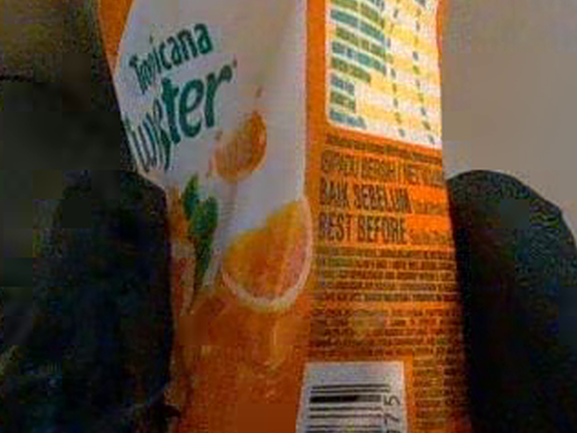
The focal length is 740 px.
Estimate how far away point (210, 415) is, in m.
0.071
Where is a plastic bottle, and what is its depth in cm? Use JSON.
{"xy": [283, 132], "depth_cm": 7.4}
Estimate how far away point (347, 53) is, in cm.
7.7
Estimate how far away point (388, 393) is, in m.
0.071
